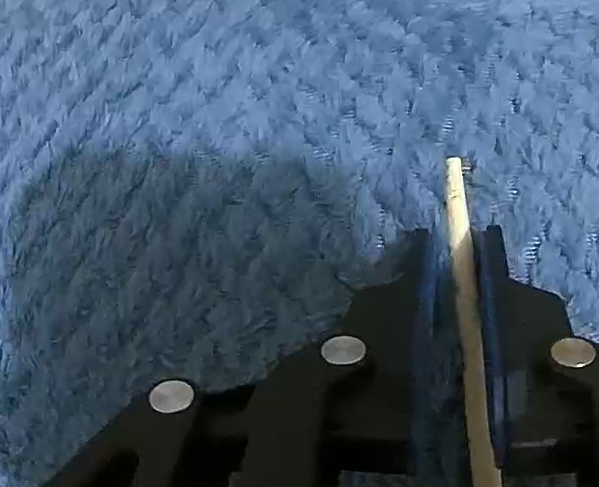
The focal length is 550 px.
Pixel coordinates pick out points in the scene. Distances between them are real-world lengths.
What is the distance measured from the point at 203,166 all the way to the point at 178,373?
0.05m

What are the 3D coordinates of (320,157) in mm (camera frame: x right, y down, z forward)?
(5, -22, 142)

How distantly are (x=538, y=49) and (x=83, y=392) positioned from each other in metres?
0.16

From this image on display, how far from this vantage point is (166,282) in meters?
0.14

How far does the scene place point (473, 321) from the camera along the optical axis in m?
0.12

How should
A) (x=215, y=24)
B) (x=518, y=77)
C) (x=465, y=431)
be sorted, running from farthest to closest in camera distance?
(x=215, y=24) > (x=518, y=77) > (x=465, y=431)

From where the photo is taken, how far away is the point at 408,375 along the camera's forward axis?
8.1 centimetres

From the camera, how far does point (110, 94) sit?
0.525 feet

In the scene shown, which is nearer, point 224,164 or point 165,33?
point 224,164

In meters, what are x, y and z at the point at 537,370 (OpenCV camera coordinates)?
(0.035, 0.021, 0.078)

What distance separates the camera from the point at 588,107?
0.14m

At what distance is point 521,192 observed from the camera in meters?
0.13

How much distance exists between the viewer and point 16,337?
13.7 centimetres

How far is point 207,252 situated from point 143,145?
0.04m

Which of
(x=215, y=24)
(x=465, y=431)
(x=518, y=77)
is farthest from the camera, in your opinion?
(x=215, y=24)

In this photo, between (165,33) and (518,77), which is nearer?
(518,77)

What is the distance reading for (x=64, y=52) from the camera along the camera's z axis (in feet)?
0.56

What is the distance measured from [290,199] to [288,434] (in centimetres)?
7.7

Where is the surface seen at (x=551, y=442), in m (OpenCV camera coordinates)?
(0.032, 0.029, 0.067)

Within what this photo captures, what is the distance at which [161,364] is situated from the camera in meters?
0.13

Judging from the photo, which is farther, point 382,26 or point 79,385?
point 382,26

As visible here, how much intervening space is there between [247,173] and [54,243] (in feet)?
0.20
